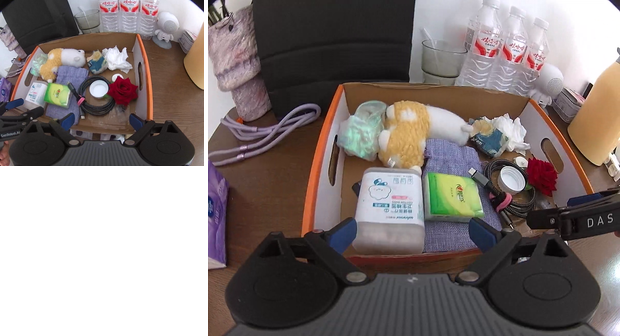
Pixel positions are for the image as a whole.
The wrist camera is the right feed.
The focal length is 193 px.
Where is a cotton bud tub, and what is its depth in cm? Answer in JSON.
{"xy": [391, 204], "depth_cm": 17.2}
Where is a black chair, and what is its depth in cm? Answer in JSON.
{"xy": [332, 39], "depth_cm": 20.8}
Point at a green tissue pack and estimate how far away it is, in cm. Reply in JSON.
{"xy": [451, 196], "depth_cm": 19.5}
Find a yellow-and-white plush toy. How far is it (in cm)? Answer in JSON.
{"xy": [406, 134], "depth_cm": 21.5}
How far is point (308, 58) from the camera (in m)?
0.224
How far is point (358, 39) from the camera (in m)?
0.214
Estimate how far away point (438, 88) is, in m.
0.264
